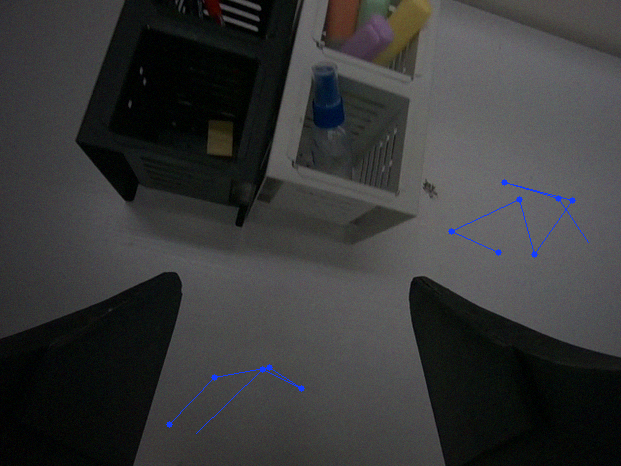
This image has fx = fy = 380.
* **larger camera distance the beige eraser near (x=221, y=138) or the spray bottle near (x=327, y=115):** the beige eraser
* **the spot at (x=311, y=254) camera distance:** 368 millimetres
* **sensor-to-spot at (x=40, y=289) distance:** 309 millimetres
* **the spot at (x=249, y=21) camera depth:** 336 millimetres
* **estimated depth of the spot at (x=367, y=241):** 384 millimetres
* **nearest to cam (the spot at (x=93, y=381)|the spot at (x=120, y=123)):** the spot at (x=93, y=381)
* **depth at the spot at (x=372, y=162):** 321 millimetres
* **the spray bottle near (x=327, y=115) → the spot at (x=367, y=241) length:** 156 millimetres
